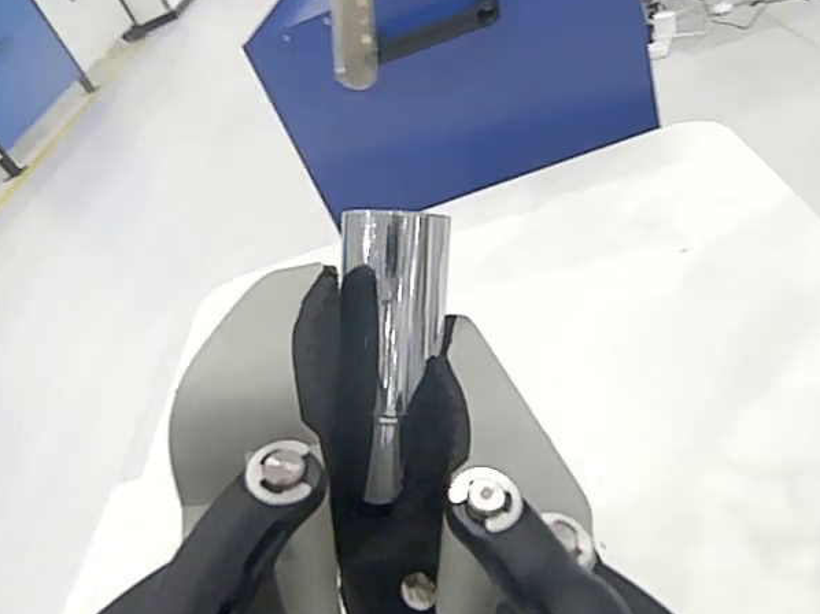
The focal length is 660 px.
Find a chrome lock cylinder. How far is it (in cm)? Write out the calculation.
Pixel: (396, 277)
Edges: (396, 210), (396, 495)
Size in the image = 495 - 210 = 285 px
Actual size ≈ 5.0 cm
Depth = focal length · actual size / size in the image = 660 · 5.0 / 285 = 11.6 cm
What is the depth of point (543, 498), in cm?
9.4
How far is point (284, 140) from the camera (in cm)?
274.1
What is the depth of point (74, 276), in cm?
255.7
